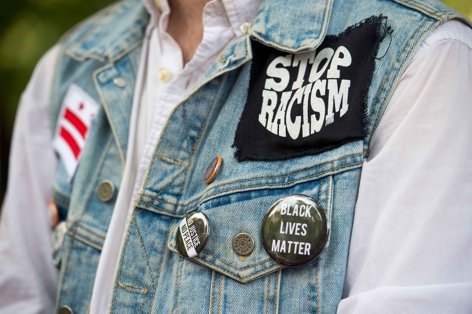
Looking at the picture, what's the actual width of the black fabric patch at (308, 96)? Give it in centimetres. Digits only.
10.2
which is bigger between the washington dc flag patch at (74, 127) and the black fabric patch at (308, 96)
black fabric patch
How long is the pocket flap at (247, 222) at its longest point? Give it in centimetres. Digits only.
12.1
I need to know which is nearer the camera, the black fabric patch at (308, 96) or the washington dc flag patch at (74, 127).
black fabric patch
